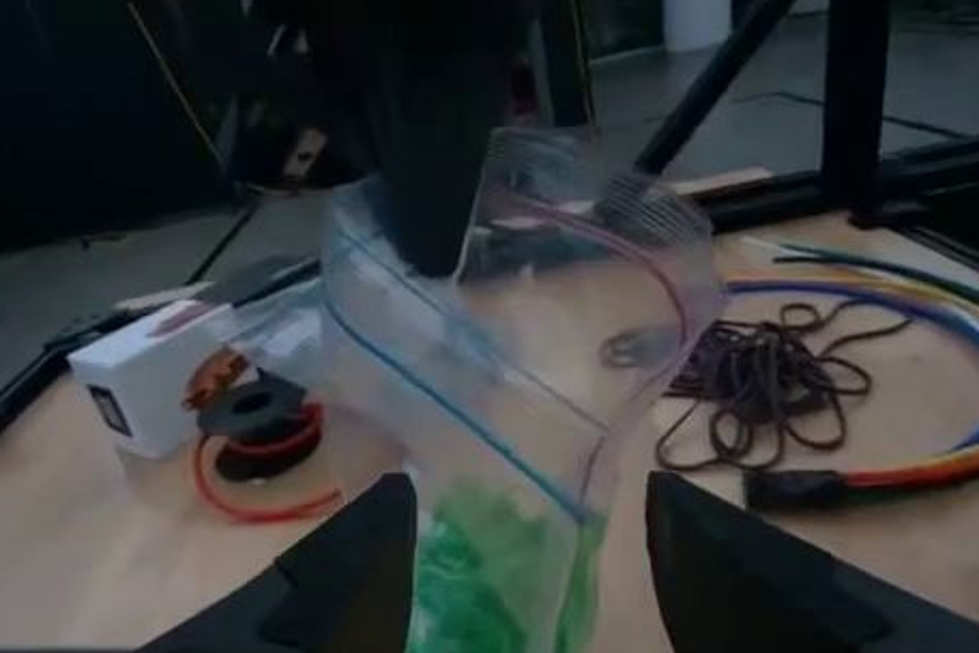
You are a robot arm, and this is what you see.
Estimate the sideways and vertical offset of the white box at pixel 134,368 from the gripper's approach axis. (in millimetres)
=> 221 mm left, then 82 mm down
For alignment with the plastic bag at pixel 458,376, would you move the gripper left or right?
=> left
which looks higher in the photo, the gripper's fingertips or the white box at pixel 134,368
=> the white box at pixel 134,368
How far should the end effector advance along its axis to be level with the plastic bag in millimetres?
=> 61 mm
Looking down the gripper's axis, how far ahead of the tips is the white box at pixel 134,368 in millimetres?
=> 306 mm
